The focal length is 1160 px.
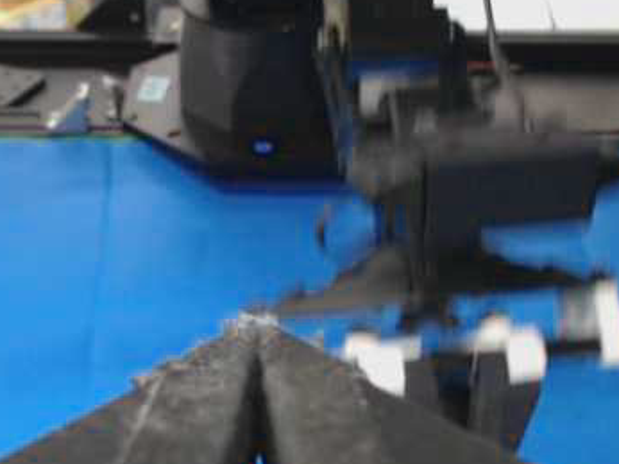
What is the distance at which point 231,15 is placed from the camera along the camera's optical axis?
28.73 inches

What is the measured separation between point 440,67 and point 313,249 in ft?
0.733

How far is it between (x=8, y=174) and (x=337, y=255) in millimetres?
221

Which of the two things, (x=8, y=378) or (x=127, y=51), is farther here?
(x=127, y=51)

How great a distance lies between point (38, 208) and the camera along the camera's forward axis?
0.697m

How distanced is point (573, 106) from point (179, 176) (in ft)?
1.023

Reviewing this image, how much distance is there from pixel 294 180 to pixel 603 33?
1.166 feet

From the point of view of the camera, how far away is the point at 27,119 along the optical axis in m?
0.802

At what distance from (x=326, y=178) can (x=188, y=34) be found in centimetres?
12.6

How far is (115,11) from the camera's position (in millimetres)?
905

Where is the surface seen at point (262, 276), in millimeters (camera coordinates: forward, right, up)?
(647, -26, -25)

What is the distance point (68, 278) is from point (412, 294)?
0.937ft

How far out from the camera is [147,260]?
0.655 m

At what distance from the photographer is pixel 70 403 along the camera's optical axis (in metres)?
0.549

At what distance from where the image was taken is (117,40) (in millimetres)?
887

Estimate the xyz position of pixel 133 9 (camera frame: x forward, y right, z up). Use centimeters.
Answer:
(90.2, -13.6, 17.0)

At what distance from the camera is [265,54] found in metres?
0.723

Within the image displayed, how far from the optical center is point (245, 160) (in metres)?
0.721

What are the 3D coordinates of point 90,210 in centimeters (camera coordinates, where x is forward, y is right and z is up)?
(69.7, -13.2, 1.3)
